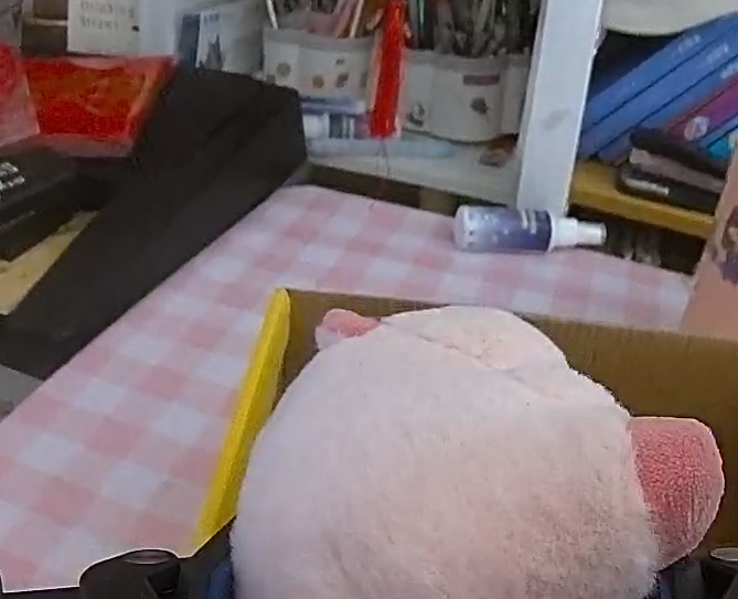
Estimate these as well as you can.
Based on this photo, what's the distance between the pink plush pig at (453, 519) and the surface at (687, 407), in centimetres? -> 28.3 cm
From this vantage point, how far off is the surface at (386, 595), in centimetres? -> 9.6 cm
How far does the camera sit from the pink plush pig at (453, 519), in centimetres? -> 9.8 cm
Is the surface at (374, 552) in front of the surface at (687, 407), as seen from the camera? Reply YES or NO. -> YES
Between the surface at (374, 552) and the surface at (300, 510), what's the distance, in centimetres? -> 1.2 cm
What's the distance from my viewpoint to the surface at (78, 149), in centimetres? -> 60.8 cm
Quick one: depth of the surface at (114, 490), in centimetres? -> 38.0 cm
